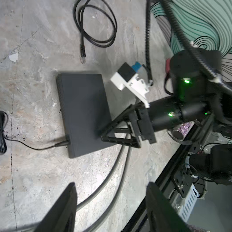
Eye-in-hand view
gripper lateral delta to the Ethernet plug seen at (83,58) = left: 64 millimetres
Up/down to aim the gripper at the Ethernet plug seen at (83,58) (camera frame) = up
